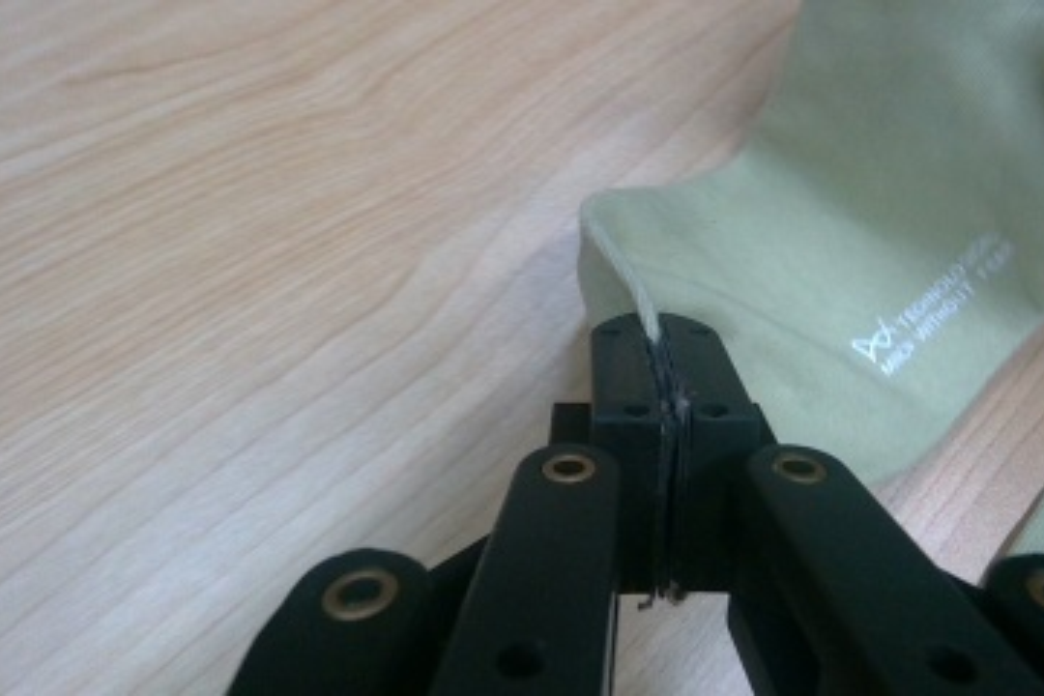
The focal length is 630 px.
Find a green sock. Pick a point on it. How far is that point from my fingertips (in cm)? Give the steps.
Where the fingertips would meet: at (642, 390), depth ~ 11.4 cm
Green sock: at (975, 146), depth ~ 14.5 cm
Ahead = object depth - fingertip depth = 14.5 - 11.4 = 3.1 cm
Right of the fingertips ~ 8.0 cm
Down from the fingertips ~ -5.5 cm
Straight-line distance = sqrt(ahead**2 + right**2 + down**2) = sqrt(3.1**2 + 8.0**2 + (-5.5)**2) = 10.2 cm
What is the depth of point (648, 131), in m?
0.166
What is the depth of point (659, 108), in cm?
17.0
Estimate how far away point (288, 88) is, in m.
0.160
